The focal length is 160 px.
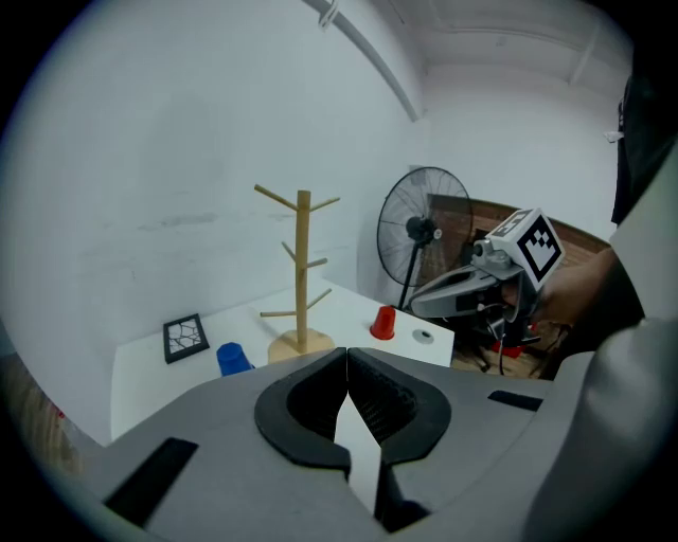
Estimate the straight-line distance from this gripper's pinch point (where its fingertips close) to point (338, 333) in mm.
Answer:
342

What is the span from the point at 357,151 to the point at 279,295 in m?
0.806

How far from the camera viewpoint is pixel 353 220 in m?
0.867

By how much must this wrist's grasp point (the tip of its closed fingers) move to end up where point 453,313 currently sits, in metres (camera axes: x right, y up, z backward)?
(0.121, 0.003, -0.052)

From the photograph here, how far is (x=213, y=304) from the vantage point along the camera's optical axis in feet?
1.352

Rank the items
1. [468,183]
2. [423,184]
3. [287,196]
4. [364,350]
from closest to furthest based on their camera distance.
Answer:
[364,350] < [287,196] < [423,184] < [468,183]

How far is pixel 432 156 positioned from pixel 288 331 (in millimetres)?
1941

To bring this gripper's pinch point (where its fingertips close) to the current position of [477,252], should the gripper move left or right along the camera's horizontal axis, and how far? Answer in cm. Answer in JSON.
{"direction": "right", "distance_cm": 17.8}

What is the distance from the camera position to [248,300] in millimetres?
508

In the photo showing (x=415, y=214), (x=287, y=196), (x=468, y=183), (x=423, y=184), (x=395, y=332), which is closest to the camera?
(x=395, y=332)

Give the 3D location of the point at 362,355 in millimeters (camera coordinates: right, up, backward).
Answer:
(13, -55, -98)

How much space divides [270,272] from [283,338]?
273 mm

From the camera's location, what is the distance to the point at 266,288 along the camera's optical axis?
1.828ft

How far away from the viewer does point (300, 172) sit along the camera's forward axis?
52.9 cm

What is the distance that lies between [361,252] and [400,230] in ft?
0.931

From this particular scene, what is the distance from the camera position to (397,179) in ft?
3.873

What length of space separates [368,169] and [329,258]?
57.4 centimetres

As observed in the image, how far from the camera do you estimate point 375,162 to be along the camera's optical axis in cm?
87.5

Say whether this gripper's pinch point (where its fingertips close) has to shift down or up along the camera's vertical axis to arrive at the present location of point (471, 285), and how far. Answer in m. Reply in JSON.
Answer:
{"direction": "up", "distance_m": 0.037}

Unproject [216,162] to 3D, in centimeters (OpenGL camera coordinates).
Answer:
(-34.0, 29.3, -31.4)

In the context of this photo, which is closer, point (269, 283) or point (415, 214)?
point (269, 283)

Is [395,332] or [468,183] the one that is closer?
[395,332]

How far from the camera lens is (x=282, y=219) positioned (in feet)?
1.755

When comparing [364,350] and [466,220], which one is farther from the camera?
[466,220]

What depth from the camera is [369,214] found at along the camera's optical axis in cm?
97.7

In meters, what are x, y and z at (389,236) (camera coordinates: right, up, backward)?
(0.267, 0.201, -0.897)

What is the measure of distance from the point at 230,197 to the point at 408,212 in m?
0.916
